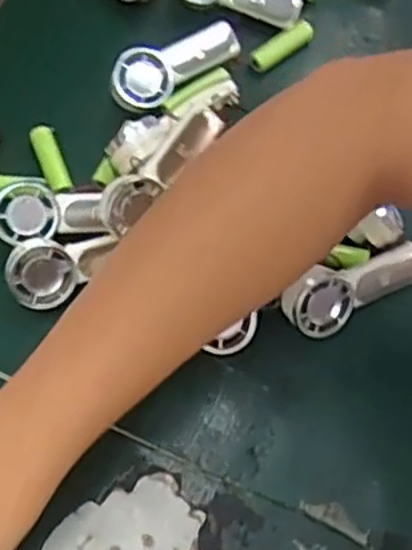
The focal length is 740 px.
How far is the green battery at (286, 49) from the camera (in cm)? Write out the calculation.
Opposite edges: (252, 67), (311, 26)
Real size ≈ 5.3 cm
Apparent size = √((311 − 252)² + (67 − 26)²) = 72 px
Distance from the camera = focal length × real size / apparent size = 740 × 5.3 / 72 = 54.5 cm
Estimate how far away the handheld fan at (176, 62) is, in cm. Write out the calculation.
Opposite edges: (111, 88), (240, 49)
Real size ≈ 9.3 cm
Apparent size = √((240 − 111)² + (88 − 49)²) = 135 px
Distance from the camera = focal length × real size / apparent size = 740 × 9.3 / 135 = 51.0 cm
